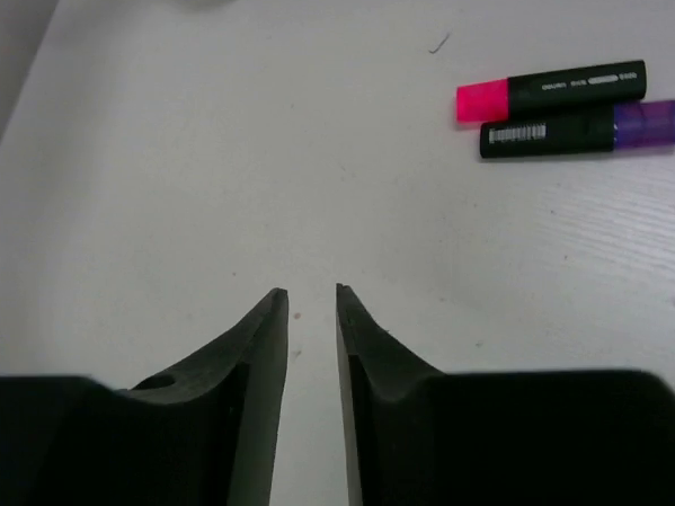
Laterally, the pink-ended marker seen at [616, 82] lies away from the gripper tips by 170 mm to the right.
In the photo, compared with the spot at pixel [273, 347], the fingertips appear higher.
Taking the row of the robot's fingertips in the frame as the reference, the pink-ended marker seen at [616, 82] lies above it.
